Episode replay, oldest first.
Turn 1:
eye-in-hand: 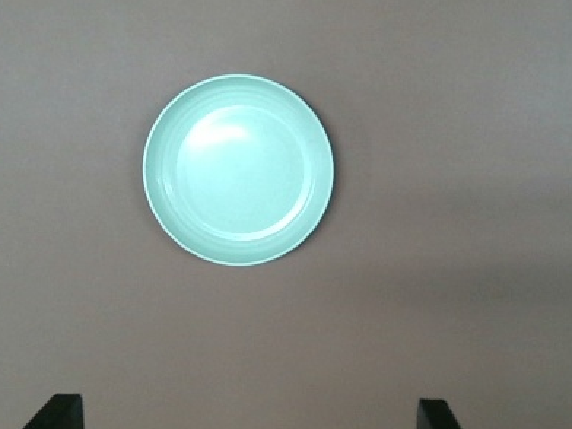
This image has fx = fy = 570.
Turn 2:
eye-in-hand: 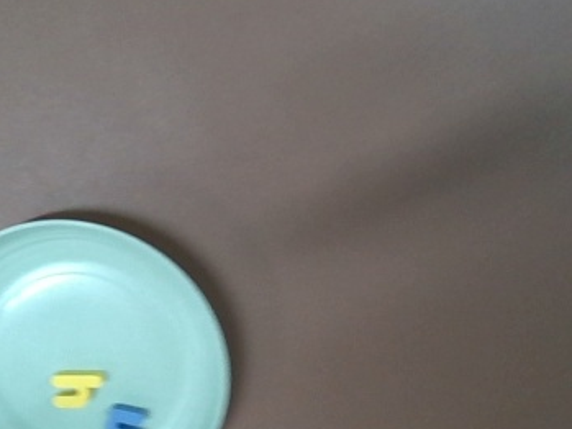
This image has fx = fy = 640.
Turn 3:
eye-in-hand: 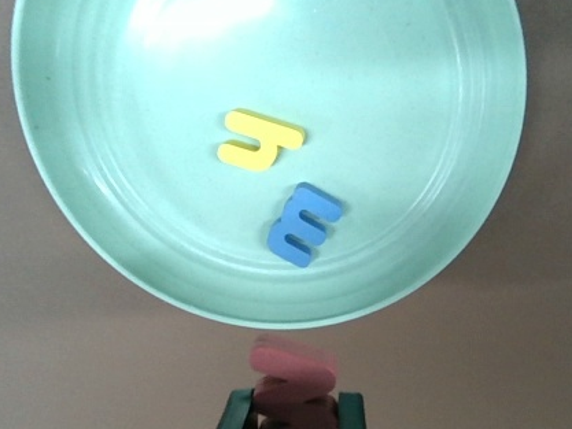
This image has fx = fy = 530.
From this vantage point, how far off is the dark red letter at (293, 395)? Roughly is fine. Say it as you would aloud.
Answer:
Fourteen centimetres.
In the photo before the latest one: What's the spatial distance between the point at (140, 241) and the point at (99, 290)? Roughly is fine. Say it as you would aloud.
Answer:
Five centimetres.
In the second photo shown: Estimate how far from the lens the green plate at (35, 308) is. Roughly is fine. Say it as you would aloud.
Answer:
Forty centimetres.
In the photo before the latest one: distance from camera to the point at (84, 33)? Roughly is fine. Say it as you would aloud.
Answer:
Thirty-eight centimetres.
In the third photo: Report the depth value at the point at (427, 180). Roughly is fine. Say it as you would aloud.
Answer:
Twenty-three centimetres.
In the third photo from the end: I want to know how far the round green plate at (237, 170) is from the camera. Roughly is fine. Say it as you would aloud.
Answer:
Sixty-one centimetres.
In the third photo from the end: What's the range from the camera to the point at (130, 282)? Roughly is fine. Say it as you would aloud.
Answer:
Sixty-four centimetres.
